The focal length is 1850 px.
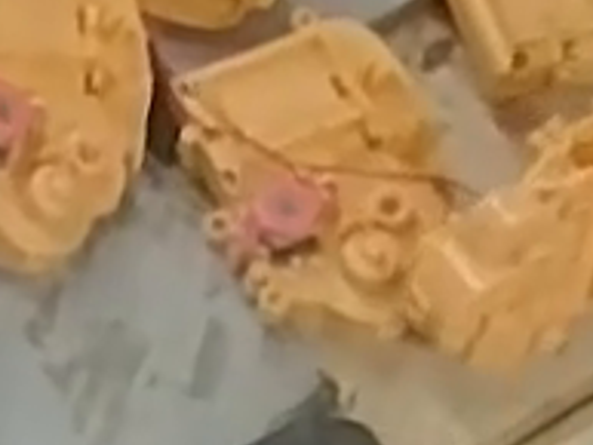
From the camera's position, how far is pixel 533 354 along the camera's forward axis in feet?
1.791

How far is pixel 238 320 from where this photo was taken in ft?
1.810

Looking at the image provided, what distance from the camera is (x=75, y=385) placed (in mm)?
536

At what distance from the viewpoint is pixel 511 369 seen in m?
0.543

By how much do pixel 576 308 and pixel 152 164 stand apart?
5.27 inches

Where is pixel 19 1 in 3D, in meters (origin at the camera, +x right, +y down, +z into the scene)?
(-0.082, -0.066, 0.549)

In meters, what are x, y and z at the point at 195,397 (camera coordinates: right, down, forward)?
(-0.029, 0.051, 0.538)

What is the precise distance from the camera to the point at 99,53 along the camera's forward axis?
0.559 meters

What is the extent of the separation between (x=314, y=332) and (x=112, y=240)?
0.067 m

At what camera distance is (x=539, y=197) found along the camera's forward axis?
0.522 m

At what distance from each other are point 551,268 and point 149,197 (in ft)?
0.404

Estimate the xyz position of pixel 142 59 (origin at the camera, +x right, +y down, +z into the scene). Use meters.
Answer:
(-0.047, -0.050, 0.566)

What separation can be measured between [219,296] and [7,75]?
0.299 feet

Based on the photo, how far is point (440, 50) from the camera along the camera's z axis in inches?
24.49

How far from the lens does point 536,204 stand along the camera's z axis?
0.521 m

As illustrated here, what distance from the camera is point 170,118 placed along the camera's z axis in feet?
1.869
